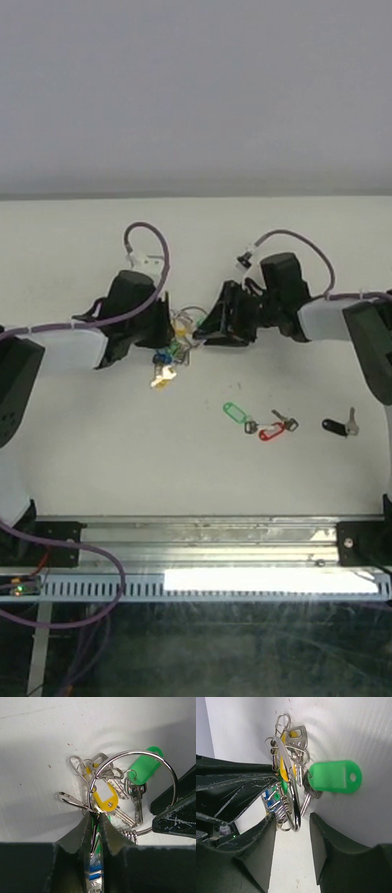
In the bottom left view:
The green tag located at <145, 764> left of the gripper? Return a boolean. false
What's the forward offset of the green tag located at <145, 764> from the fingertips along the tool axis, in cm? approximately 5.0 cm
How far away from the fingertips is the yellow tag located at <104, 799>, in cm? approximately 1.7 cm
